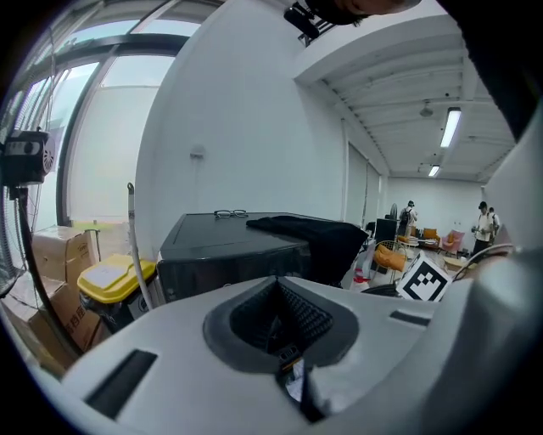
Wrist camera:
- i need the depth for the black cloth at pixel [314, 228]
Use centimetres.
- I'd estimate 30.8 cm.
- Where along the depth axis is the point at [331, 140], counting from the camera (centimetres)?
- Somewhere near 151.4 cm.
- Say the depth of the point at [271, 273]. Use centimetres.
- About 19.3 cm.
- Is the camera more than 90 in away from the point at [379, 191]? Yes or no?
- Yes
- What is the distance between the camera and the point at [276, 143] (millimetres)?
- The depth is 1030 mm.
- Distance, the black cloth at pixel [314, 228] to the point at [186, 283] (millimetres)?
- I'd say 281 mm.
